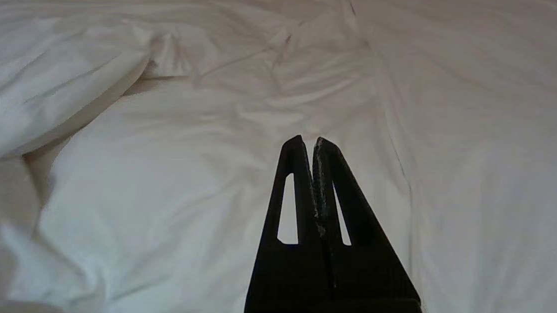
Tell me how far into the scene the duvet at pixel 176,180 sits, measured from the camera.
15.1 inches

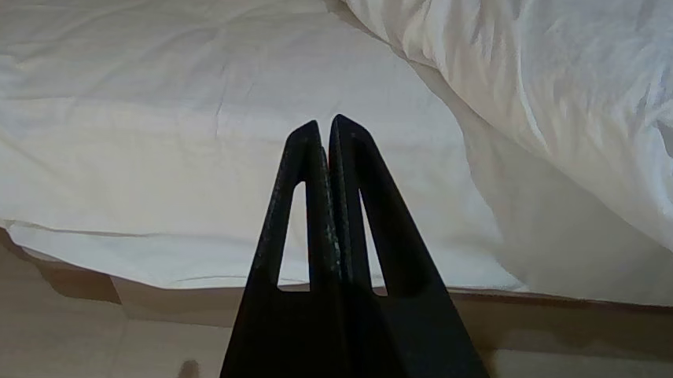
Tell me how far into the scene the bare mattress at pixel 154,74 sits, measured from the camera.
21.6 inches

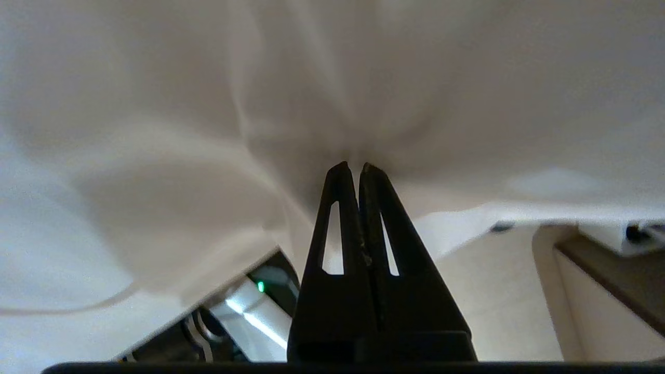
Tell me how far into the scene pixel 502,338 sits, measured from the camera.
36.2 inches

